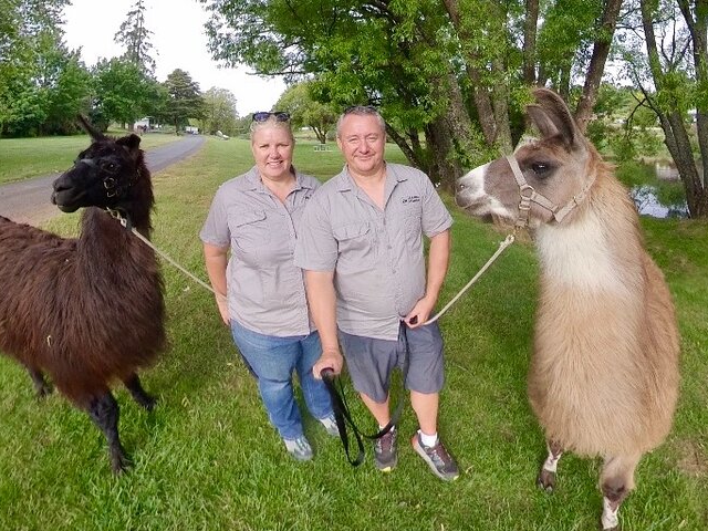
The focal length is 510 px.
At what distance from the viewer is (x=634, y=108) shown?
12.3 m

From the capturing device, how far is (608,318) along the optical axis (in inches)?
83.2

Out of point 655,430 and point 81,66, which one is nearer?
point 655,430

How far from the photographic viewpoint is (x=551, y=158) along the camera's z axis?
212cm

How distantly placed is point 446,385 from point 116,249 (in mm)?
2524

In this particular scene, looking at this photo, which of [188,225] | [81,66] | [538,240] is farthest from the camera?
[81,66]

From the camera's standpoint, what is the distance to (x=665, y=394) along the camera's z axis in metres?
2.36

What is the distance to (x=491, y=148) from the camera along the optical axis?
7.95 meters

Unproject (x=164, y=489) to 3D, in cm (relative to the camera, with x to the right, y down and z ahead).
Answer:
(-103, 121, 272)

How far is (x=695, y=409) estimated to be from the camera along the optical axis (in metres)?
3.57

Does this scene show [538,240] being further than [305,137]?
No

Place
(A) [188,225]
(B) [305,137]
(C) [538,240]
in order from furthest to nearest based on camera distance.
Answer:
(B) [305,137] → (A) [188,225] → (C) [538,240]

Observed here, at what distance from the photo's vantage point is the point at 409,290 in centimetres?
241

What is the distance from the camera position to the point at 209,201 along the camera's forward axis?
10980 millimetres

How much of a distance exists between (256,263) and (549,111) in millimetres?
1478

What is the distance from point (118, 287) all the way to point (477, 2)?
22.5ft

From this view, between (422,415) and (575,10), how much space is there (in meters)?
7.59

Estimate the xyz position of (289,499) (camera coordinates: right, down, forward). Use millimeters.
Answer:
(-344, 1238, 2668)

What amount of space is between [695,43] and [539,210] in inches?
418

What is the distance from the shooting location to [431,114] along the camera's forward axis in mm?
9923

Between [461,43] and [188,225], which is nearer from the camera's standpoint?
[461,43]

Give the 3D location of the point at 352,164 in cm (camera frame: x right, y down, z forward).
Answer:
(-1, -45, 223)

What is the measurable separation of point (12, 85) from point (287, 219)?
44.6 m
